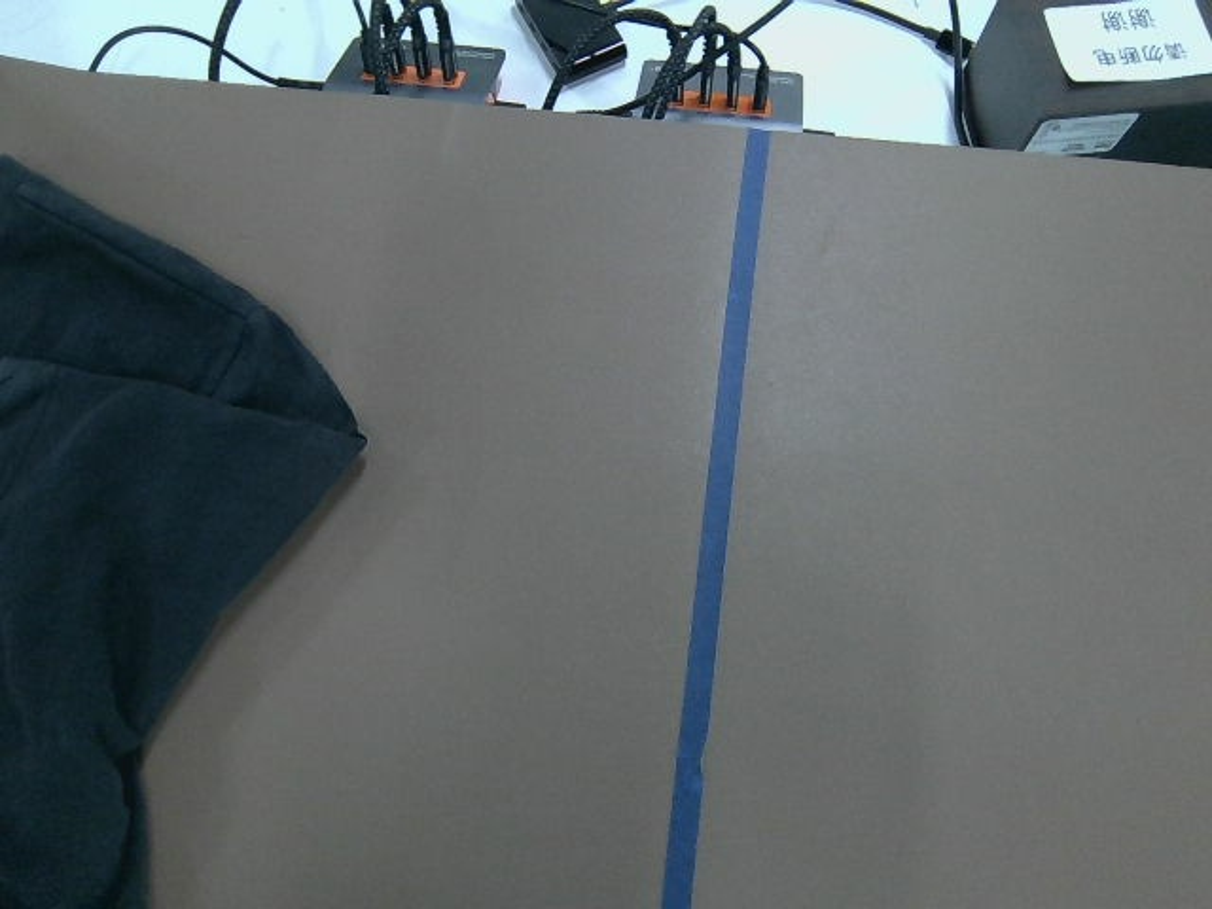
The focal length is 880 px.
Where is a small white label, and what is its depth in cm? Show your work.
Location: (1080, 133)
Edge pixels: (1030, 140), (1126, 131)
Size in the image = √((1126 − 1030)² + (140 − 131)²) = 96 px
Real size ≈ 5.0 cm
Distance from the camera = focal length × real size / size in the image = 880 × 5.0 / 96 = 45.8 cm
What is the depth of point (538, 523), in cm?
33.7
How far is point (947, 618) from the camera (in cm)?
32.2
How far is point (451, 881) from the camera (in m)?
0.30
